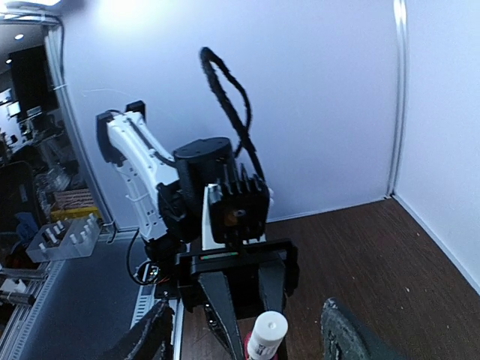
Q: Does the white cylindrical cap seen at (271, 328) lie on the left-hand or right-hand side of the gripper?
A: Right!
